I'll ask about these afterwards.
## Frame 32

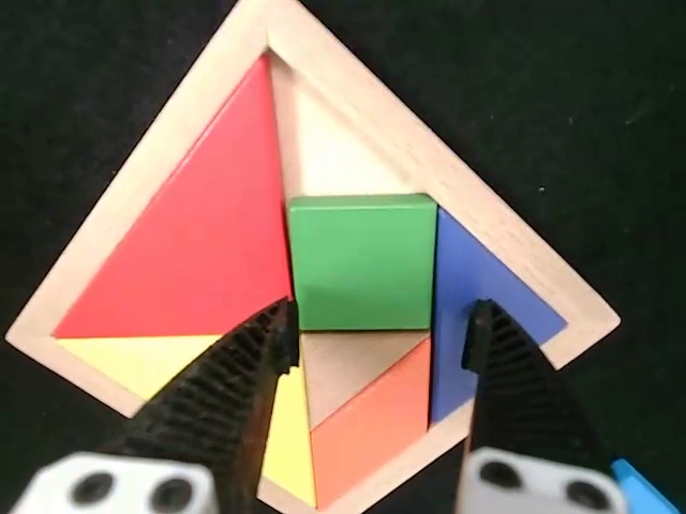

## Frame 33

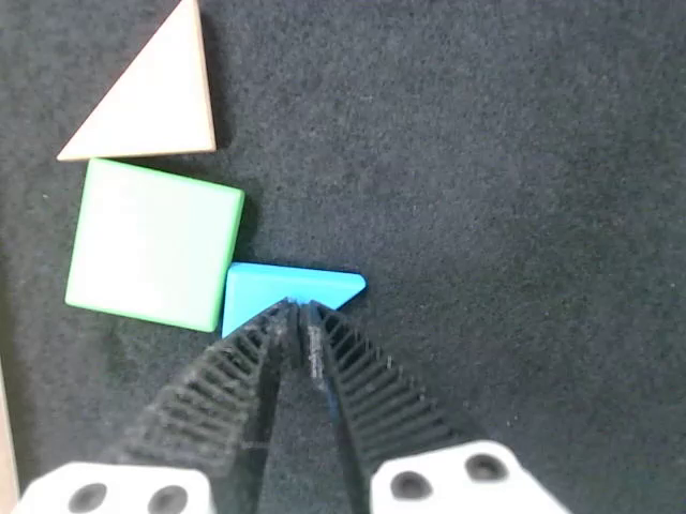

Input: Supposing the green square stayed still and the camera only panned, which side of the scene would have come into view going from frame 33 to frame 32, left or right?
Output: left
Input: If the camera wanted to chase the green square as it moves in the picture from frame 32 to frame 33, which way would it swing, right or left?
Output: left
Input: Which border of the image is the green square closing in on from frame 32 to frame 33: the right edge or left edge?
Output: left edge
